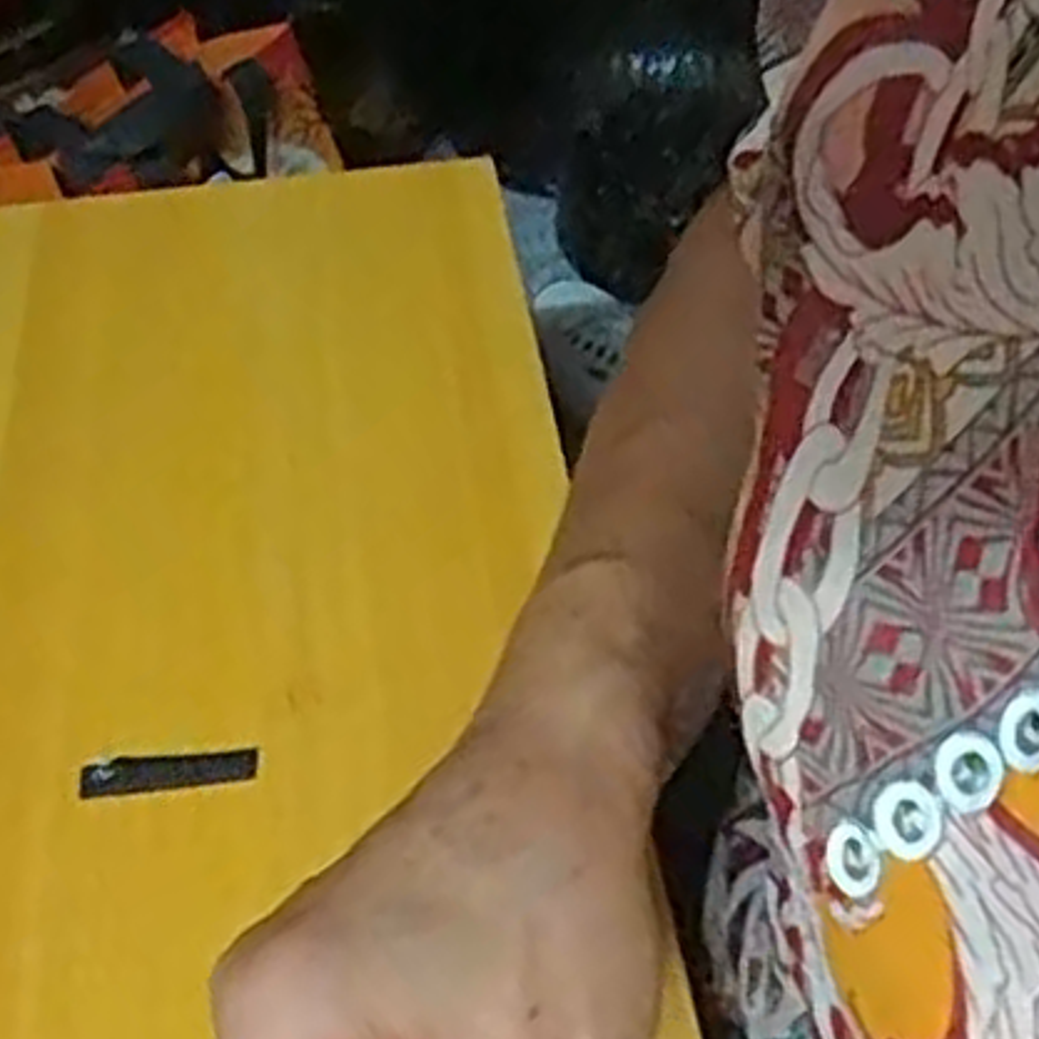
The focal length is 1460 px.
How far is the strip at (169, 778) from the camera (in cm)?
37.0
